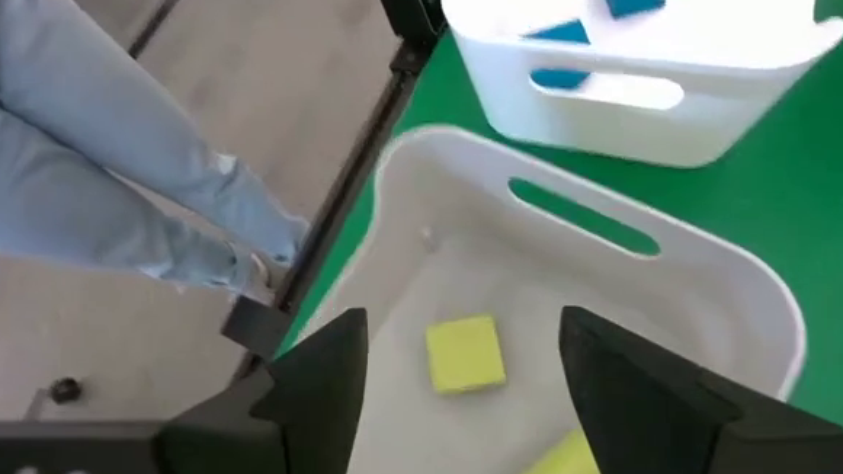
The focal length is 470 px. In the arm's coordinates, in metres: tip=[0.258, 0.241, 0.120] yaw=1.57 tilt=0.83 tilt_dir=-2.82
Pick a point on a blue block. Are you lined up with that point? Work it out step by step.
Blue block: pixel (628, 5)
Spot straight below the gripper: (523, 386)
Error right in the picture ~ 0.076 m
Error up in the picture ~ 0.197 m
Picture right, in the arm's axes = (cos(yaw), sin(yaw)) = (cos(1.57), sin(1.57)) = (0.001, 1.000)
Picture up, in the arm's axes = (-sin(yaw), cos(yaw)) = (-1.000, 0.001)
Move = error right * picture right + error up * picture up = 0.076 * (0.001, 1.000) + 0.197 * (-1.000, 0.001) = (-0.197, 0.076) m
Target = tip + move = (0.258, 0.241) + (-0.197, 0.076) = (0.061, 0.317) m
Length of the move = sqrt((-0.197)**2 + 0.076**2) = 0.211 m
Lined up (within 0.02 m)? 0.211 >= 0.02, so no
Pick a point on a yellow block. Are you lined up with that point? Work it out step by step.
Yellow block: pixel (464, 352)
Spot straight below the gripper: (523, 386)
Error right in the picture ~ -0.022 m
Error up in the picture ~ 0.014 m
Picture right, in the arm's axes = (cos(yaw), sin(yaw)) = (cos(1.57), sin(1.57)) = (0.001, 1.000)
Picture up, in the arm's axes = (-sin(yaw), cos(yaw)) = (-1.000, 0.001)
Move = error right * picture right + error up * picture up = -0.022 * (0.001, 1.000) + 0.014 * (-1.000, 0.001) = (-0.014, -0.022) m
Target = tip + move = (0.258, 0.241) + (-0.014, -0.022) = (0.244, 0.219) m
Length of the move = sqrt((-0.014)**2 + (-0.022)**2) = 0.026 m
Lined up (within 0.02 m)? 0.026 >= 0.02, so no
